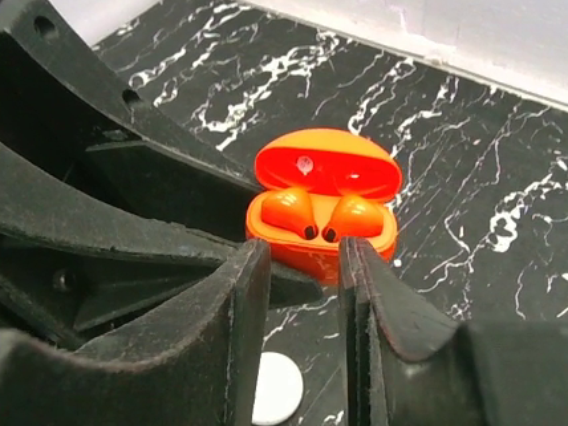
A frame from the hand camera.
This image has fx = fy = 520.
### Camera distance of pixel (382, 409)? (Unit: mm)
63

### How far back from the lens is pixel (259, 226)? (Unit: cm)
17

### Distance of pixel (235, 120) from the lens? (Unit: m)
0.57

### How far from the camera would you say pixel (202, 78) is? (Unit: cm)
63

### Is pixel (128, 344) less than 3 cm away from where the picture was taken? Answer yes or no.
no

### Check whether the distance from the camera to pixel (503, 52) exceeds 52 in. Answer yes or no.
no

